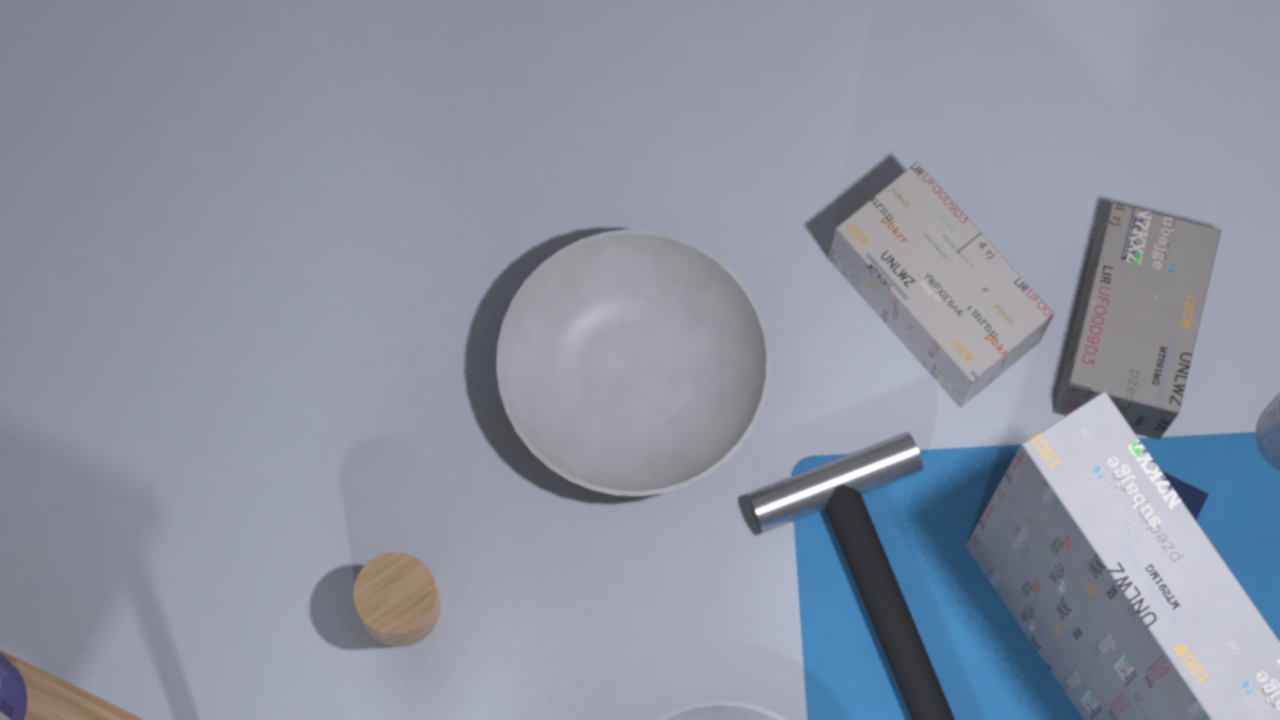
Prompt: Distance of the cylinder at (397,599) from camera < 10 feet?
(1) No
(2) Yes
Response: 2

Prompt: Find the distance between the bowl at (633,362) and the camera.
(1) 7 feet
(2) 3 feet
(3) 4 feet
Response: 1

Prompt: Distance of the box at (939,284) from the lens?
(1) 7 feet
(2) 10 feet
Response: 1

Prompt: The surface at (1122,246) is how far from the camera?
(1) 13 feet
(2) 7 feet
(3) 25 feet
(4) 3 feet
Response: 2

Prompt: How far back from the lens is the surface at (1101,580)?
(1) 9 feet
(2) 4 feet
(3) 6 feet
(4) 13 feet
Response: 3

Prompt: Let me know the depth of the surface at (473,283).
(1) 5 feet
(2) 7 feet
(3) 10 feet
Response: 2

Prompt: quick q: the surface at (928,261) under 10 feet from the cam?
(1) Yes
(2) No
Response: 1

